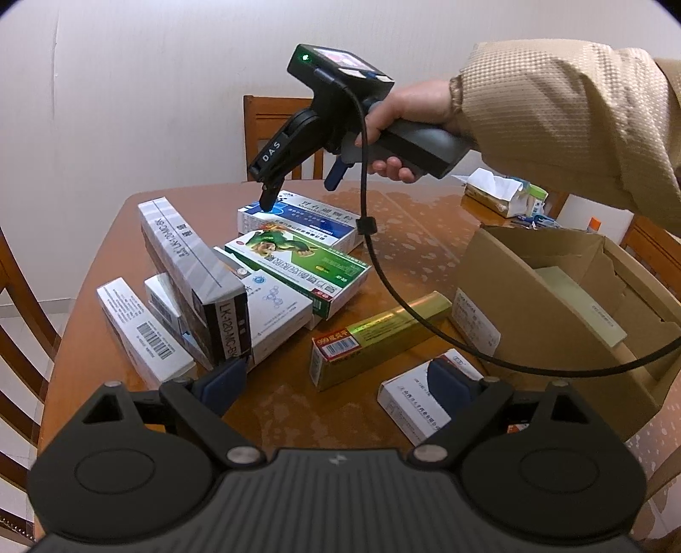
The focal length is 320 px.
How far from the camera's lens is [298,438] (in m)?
0.201

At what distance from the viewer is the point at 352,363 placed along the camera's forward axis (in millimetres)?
233

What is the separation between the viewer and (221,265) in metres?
0.177

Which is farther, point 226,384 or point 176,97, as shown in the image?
point 176,97

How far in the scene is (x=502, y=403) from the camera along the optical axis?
0.078m

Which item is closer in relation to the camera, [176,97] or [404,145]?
[404,145]

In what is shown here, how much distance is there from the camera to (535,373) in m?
0.202

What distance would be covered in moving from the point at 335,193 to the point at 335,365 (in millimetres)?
408

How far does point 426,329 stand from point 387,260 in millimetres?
141

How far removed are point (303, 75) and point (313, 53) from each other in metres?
0.024

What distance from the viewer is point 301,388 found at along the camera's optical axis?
0.235 meters

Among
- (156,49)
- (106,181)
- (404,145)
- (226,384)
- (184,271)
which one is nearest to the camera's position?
(226,384)

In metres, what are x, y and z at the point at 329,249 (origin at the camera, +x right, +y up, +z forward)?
(-0.010, 0.037, 0.318)

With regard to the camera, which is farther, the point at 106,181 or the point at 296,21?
the point at 106,181

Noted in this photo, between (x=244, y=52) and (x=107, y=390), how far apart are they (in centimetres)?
111.0

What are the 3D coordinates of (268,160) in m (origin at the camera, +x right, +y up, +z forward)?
(-0.065, 0.117, 0.274)

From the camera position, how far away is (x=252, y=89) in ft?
2.931

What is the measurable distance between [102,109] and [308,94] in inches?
29.33

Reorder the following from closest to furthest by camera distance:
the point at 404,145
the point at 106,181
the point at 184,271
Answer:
the point at 184,271 → the point at 404,145 → the point at 106,181

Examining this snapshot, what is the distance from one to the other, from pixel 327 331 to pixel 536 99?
0.259m

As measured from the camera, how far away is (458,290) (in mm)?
292

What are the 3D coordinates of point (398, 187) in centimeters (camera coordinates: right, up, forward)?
(12.6, 21.1, 64.6)

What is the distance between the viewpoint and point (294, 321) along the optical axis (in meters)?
0.248
